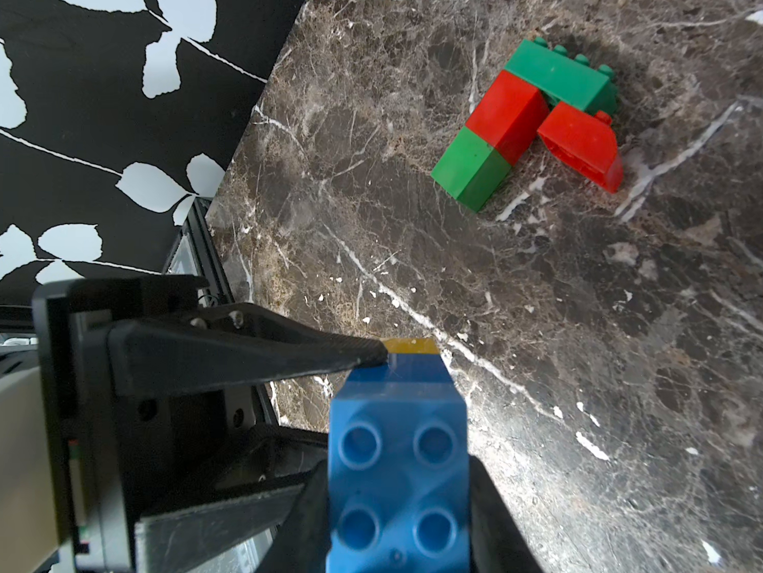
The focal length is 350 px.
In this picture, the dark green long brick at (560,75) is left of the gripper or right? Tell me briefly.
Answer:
Right for the dark green long brick at (560,75).
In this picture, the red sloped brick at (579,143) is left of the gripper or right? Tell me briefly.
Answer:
Right for the red sloped brick at (579,143).
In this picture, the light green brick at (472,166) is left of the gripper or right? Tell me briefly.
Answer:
Right for the light green brick at (472,166).
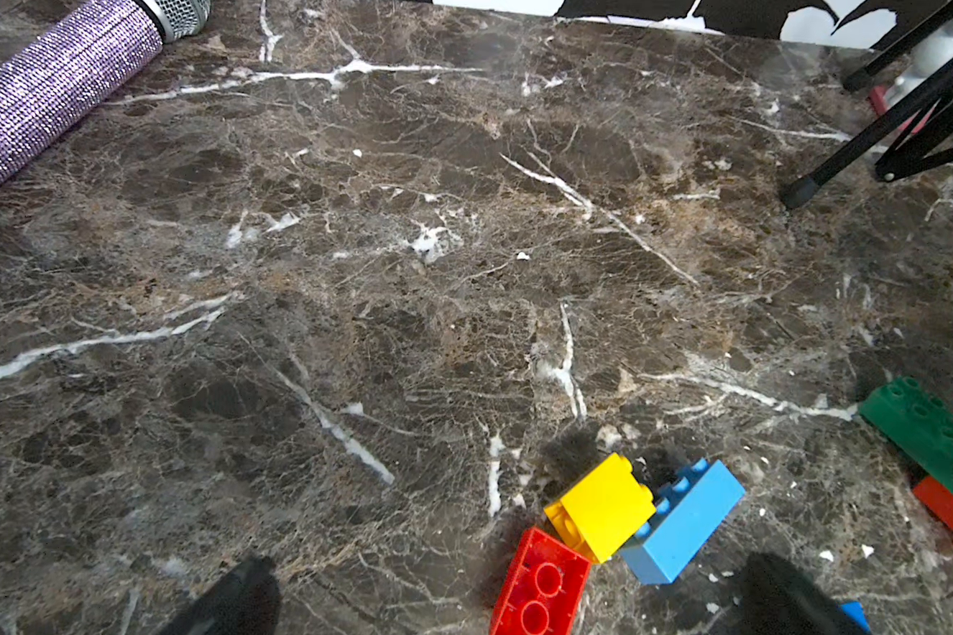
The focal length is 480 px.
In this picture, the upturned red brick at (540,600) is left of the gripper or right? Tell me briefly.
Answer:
Right for the upturned red brick at (540,600).
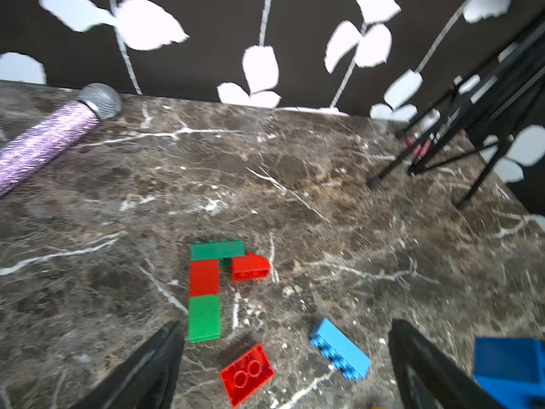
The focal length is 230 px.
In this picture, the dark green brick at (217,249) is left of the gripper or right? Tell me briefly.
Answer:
Left for the dark green brick at (217,249).
